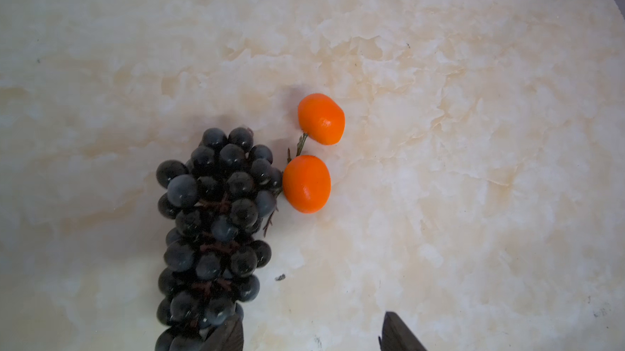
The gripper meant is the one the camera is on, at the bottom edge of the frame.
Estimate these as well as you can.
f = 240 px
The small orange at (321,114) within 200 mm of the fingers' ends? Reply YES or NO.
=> YES
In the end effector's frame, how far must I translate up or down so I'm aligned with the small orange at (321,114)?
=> 57 mm up
